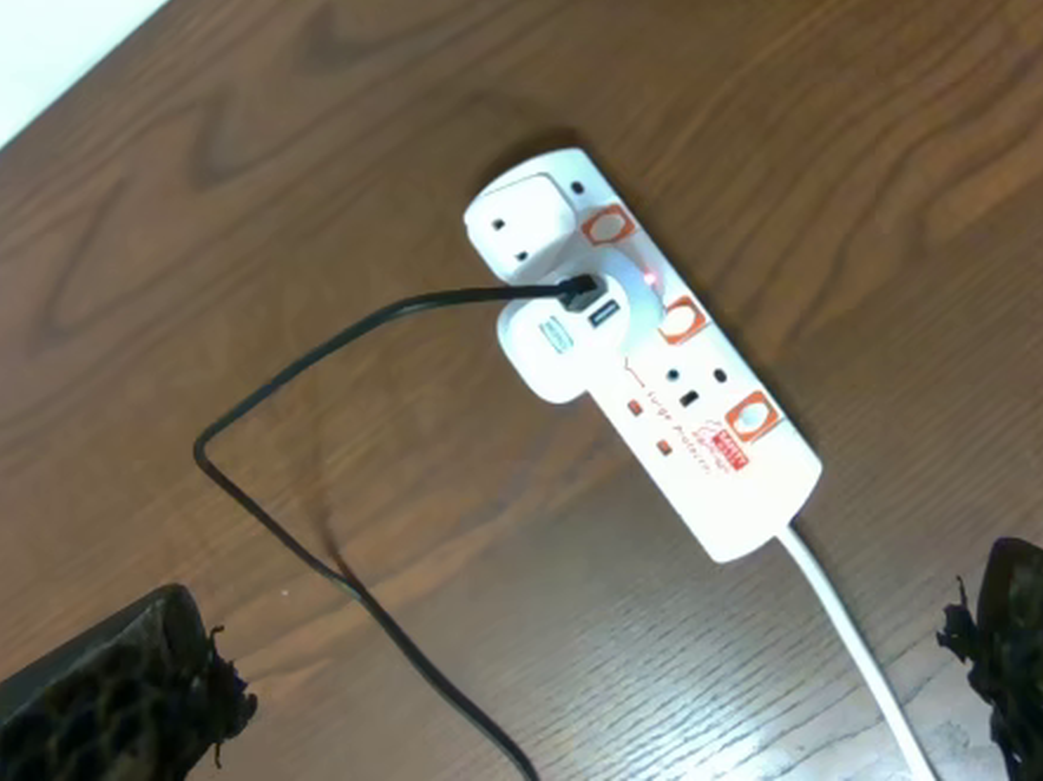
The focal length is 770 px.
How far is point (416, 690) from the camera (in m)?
0.394
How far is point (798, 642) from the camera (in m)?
0.361
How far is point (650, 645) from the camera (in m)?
0.373
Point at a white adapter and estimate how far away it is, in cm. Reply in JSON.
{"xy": [628, 345], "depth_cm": 33.0}
